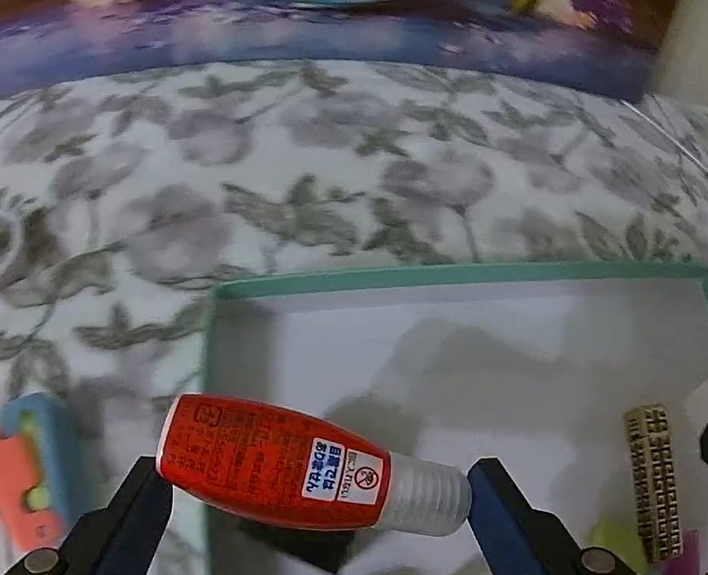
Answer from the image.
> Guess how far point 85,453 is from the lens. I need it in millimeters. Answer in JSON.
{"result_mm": 188}
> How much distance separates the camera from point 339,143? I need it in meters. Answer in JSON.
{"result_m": 0.289}
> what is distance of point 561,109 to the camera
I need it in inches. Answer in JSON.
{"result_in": 13.2}
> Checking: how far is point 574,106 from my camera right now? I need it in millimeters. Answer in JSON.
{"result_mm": 343}
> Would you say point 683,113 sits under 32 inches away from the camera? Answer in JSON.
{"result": true}
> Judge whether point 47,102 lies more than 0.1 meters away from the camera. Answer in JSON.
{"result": true}
